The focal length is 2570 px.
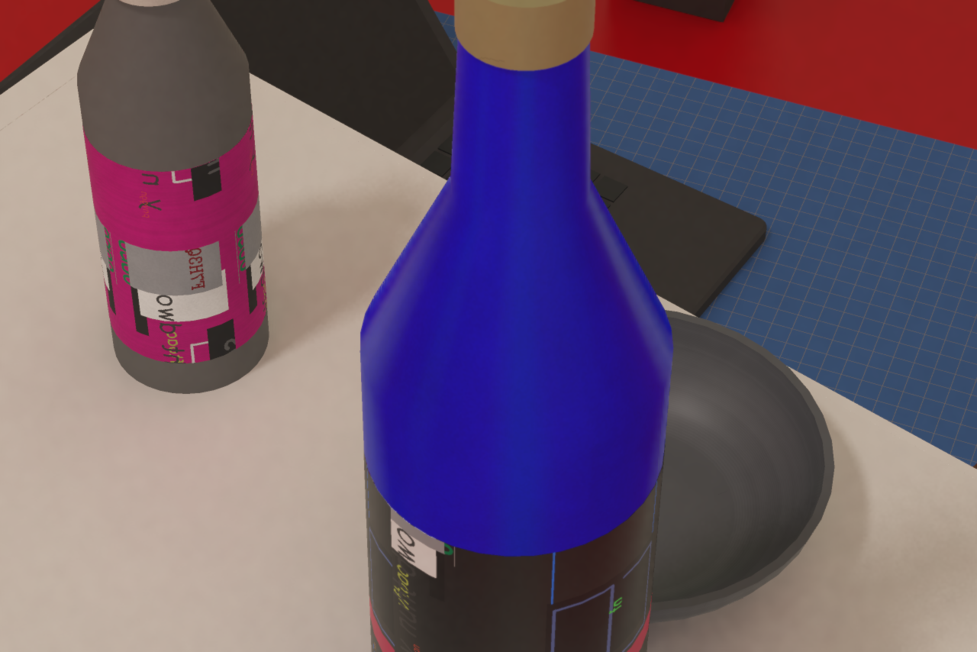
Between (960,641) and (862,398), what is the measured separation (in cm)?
62.1

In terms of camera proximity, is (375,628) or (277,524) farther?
(277,524)

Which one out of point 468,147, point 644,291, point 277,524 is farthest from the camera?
point 277,524

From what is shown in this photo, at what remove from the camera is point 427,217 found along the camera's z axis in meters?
0.596

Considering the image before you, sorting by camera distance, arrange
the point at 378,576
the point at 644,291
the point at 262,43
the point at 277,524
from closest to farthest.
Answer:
the point at 644,291 < the point at 378,576 < the point at 277,524 < the point at 262,43

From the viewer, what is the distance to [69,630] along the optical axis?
0.792 meters

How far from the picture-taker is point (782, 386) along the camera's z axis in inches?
32.56

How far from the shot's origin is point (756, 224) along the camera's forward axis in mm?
1484

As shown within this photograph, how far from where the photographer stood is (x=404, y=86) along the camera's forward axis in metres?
1.521

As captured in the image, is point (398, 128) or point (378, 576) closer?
point (378, 576)

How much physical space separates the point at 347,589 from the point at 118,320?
0.124 meters

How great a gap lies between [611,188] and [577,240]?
926mm

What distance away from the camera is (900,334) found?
1441 millimetres

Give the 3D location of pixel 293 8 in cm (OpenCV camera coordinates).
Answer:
(-11.1, -18.1, 146.5)

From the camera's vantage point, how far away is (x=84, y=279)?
89.8cm

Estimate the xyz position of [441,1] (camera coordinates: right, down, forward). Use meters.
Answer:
(-0.049, -0.338, 2.677)

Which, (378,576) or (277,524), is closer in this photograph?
(378,576)

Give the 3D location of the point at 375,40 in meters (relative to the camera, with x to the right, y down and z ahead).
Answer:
(-0.067, -0.167, 1.507)

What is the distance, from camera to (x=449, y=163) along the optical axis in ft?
4.975

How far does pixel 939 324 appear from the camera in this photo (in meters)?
1.446

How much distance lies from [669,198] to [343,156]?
57.8 cm

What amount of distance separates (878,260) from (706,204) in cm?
10.5

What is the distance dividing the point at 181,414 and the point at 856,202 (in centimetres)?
74.1
